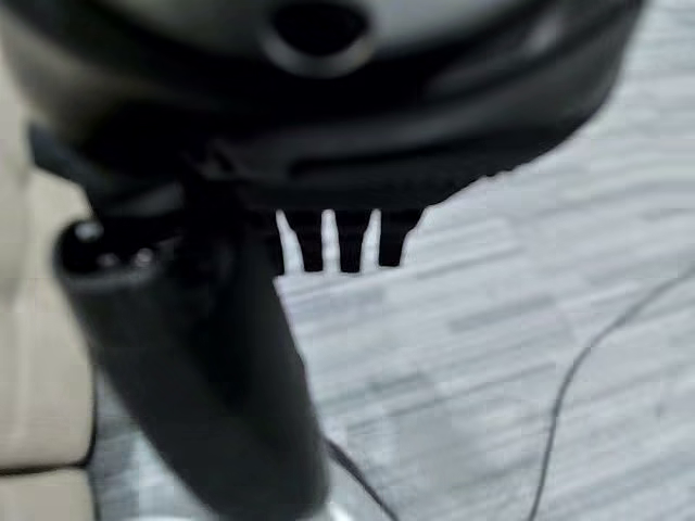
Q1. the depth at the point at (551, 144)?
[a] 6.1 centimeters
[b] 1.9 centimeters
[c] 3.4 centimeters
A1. [a]

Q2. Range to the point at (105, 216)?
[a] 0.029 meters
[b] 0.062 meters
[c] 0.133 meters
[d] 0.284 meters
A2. [b]

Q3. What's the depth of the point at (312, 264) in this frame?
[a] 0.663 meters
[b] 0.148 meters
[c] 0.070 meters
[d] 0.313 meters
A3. [b]

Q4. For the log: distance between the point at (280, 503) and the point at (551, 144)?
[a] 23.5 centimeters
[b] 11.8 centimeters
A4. [b]

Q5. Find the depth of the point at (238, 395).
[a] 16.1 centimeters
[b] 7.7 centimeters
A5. [b]

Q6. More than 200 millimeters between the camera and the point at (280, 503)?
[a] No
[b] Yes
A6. [a]

